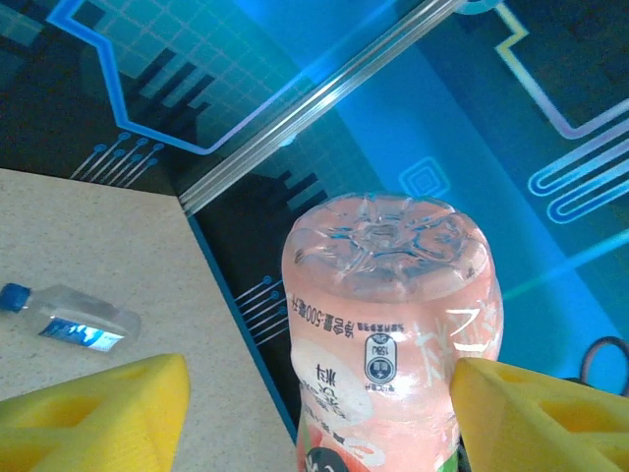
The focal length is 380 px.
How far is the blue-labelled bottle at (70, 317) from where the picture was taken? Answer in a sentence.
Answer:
From where the picture was taken, the blue-labelled bottle at (70, 317) is about 45.9 centimetres away.
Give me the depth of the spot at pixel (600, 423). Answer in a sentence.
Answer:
Along the camera's viewing axis, the spot at pixel (600, 423) is 6.5 centimetres out.
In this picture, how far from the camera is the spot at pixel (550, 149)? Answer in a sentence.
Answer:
Seen from the camera, the spot at pixel (550, 149) lies at a depth of 62.0 centimetres.
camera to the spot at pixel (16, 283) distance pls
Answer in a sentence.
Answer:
In this image, the depth of the spot at pixel (16, 283) is roughly 48.0 centimetres.
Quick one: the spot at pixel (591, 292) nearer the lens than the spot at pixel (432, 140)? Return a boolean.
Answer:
true
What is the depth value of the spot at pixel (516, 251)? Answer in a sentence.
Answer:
Measured from the camera, the spot at pixel (516, 251) is 64.1 centimetres away.
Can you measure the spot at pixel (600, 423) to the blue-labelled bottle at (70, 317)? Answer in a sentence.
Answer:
Measured in 3D, the distance from the spot at pixel (600, 423) to the blue-labelled bottle at (70, 317) is 52.8 centimetres.
